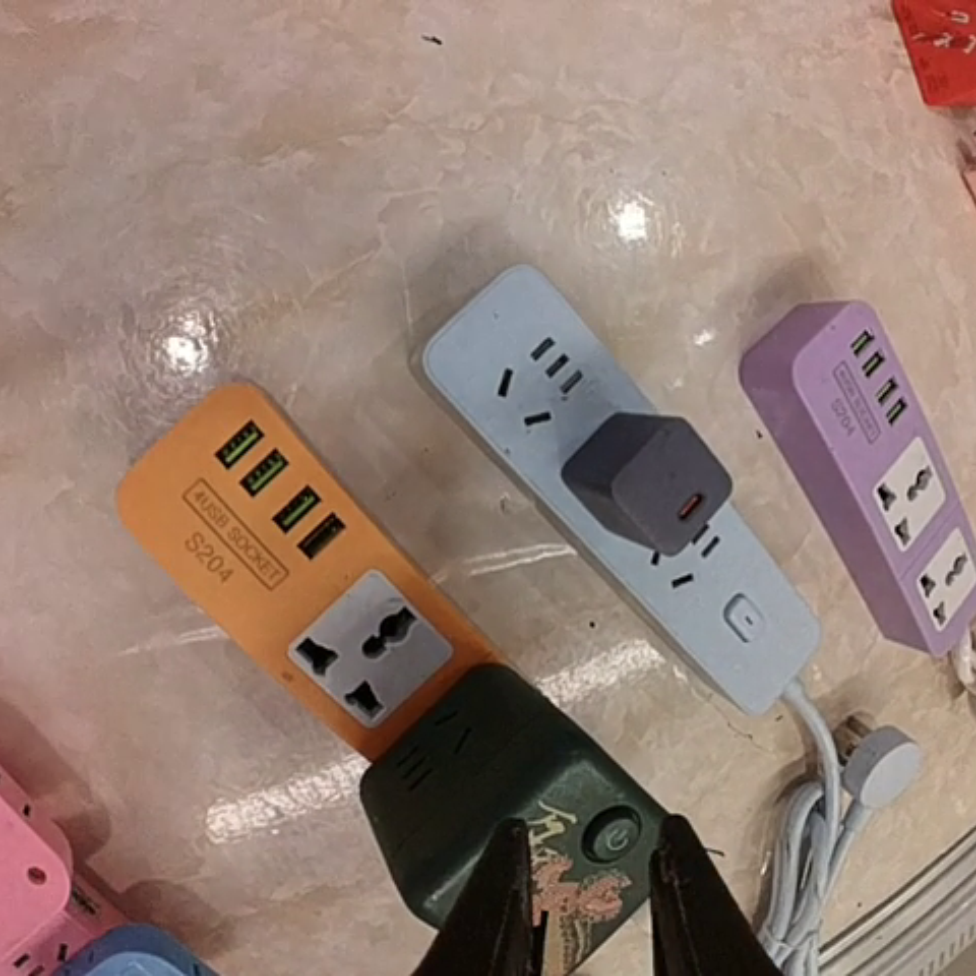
Question: Which way, left or right, should the dark green plug @ <493, 753> be dragged across the image to reach the dark grey plug @ <647, 476>?
Answer: right

Question: In terms of the image's left and right, which way does the dark green plug @ <493, 753> go to reach the orange socket strip?
Answer: left

Question: With the gripper fingers opening to 1 inch, is the dark grey plug @ <647, 476> narrow enough to fit between them?
Answer: No.

Question: Starting at the orange socket strip in the picture, would you move down or up to reach the dark green plug @ <493, 753>?
Answer: down

Question: in the photo, does the dark grey plug @ <647, 476> have to go down or up to get to the dark green plug @ <493, 753>?
Answer: down

